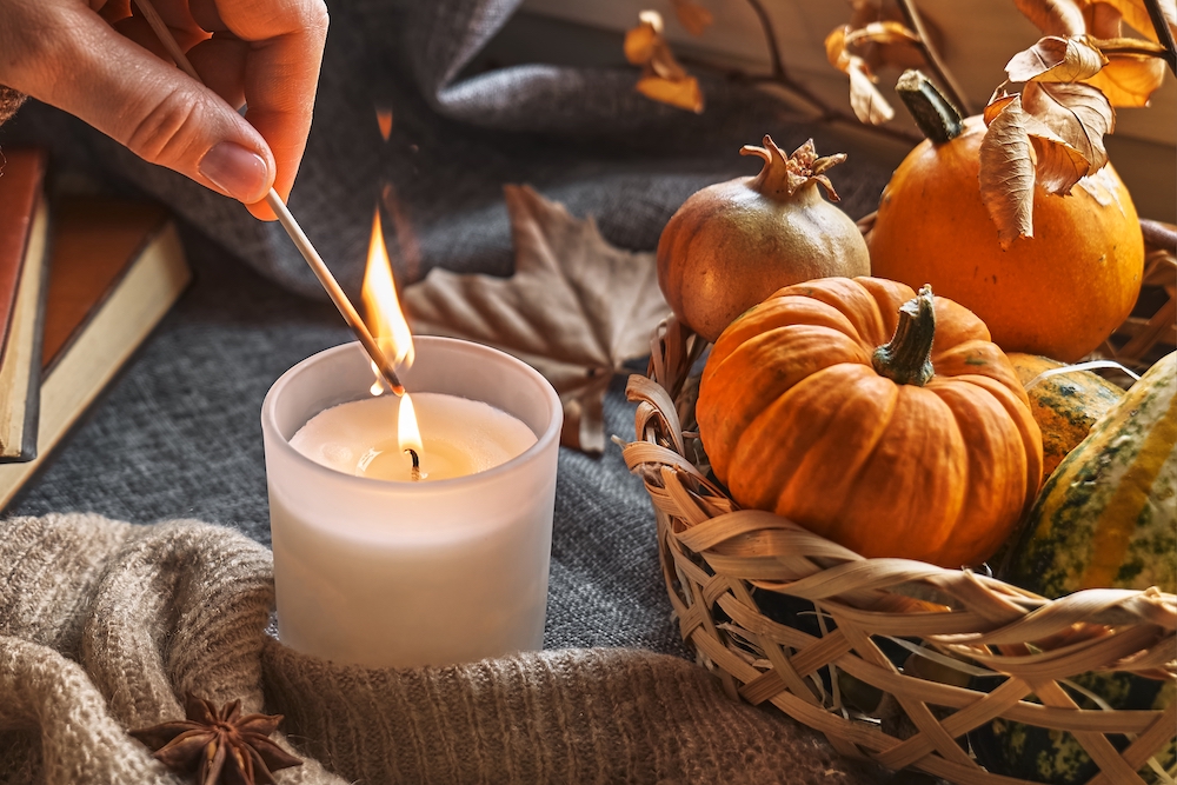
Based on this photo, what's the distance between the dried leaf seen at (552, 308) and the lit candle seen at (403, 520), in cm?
About 23.3 centimeters

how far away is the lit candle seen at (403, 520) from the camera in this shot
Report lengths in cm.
About 42.1 centimeters

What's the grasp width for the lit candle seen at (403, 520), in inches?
About 3.1 inches

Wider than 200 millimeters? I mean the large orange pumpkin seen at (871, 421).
Nope

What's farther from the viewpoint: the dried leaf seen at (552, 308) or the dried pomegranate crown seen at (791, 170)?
The dried leaf

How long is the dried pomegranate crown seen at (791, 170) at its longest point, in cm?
About 3.2 centimeters

